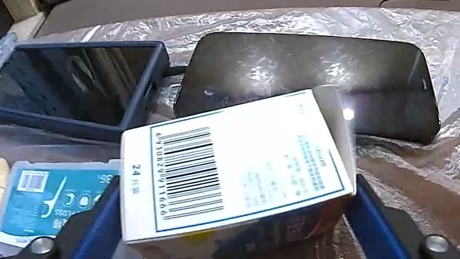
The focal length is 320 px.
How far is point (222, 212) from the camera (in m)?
0.093
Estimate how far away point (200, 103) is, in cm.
17.1
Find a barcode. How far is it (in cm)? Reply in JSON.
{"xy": [188, 189], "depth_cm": 9.9}
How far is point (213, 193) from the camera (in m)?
0.097
